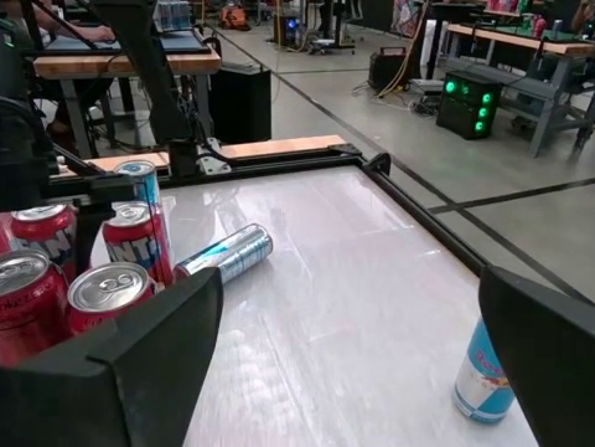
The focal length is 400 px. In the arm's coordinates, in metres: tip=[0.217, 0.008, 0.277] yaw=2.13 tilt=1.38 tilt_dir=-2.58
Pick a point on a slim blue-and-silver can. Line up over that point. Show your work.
Slim blue-and-silver can: at (482, 390)
Where the gripper would land: below the picture
Error right in the picture ≈ 0.144 m
Error up in the picture ≈ 0.149 m
Picture right, in the arm's axes = (cos(yaw), sin(yaw)) = (cos(2.13), sin(2.13)) = (-0.531, 0.848)
Picture up, in the arm's axes = (-sin(yaw), cos(yaw)) = (-0.848, -0.531)
Move = error right × picture right + error up × picture up = 0.144 × (-0.531, 0.848) + 0.149 × (-0.848, -0.531) = (-0.203, 0.043) m
Target = tip + move = (0.217, 0.008) + (-0.203, 0.043) = (0.014, 0.051) m
Length of the move = √((-0.203)² + 0.043²) = 0.208 m
Already lined up (within 0.02 m)? 0.208 ≥ 0.02, so no
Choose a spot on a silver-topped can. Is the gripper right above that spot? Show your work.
Silver-topped can: at (246, 247)
Where the gripper would land: below the picture
Error right in the picture ≈ -0.102 m
Error up in the picture ≈ 0.359 m
Picture right, in the arm's axes = (cos(yaw), sin(yaw)) = (cos(2.13), sin(2.13)) = (-0.531, 0.848)
Picture up, in the arm's axes = (-sin(yaw), cos(yaw)) = (-0.848, -0.531)
Move = error right × picture right + error up × picture up = -0.102 × (-0.531, 0.848) + 0.359 × (-0.848, -0.531) = (-0.250, -0.277) m
Target = tip + move = (0.217, 0.008) + (-0.250, -0.277) = (-0.033, -0.269) m
Length of the move = √((-0.250)² + (-0.277)²) = 0.373 m
Lined up (within 0.02 m)? 0.373 ≥ 0.02, so no
